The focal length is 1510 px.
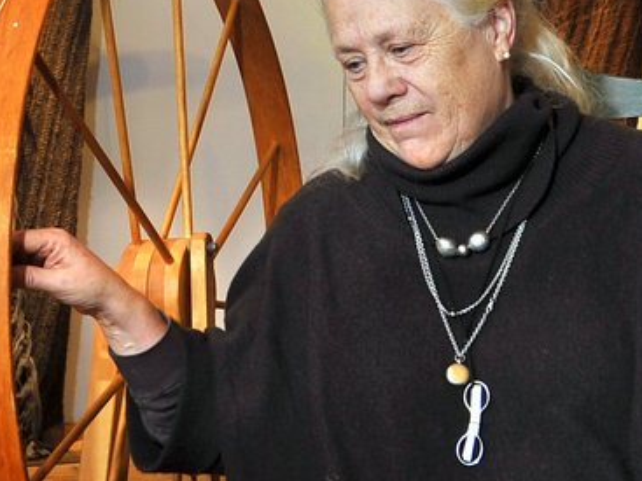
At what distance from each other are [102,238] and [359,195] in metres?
2.59

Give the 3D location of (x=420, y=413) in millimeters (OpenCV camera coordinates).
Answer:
(100, 173, 1501)

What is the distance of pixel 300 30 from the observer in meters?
4.30

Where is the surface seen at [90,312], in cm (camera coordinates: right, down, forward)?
(-24, 8, 157)

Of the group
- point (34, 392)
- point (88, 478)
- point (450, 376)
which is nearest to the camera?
point (450, 376)

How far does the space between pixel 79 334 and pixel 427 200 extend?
2739 mm

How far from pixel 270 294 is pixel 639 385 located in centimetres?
41

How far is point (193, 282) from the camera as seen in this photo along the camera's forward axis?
6.03 ft

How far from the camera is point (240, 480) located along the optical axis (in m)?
1.57

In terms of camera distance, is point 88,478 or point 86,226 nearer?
point 88,478

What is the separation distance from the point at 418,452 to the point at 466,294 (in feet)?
0.57

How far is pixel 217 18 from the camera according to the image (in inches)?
164

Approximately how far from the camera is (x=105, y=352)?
1.87 meters

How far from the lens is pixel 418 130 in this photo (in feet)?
5.22

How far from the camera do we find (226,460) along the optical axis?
1588 millimetres

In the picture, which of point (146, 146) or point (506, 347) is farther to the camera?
point (146, 146)

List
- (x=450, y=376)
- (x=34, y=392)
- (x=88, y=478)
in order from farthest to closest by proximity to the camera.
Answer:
(x=34, y=392) → (x=88, y=478) → (x=450, y=376)

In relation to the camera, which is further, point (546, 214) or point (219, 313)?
point (219, 313)

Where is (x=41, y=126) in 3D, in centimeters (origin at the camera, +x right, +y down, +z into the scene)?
(-71, -29, 383)

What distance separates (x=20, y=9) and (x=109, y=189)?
2.59 m

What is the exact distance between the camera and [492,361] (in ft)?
4.91

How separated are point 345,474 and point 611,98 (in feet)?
2.77

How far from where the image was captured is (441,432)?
4.89 feet
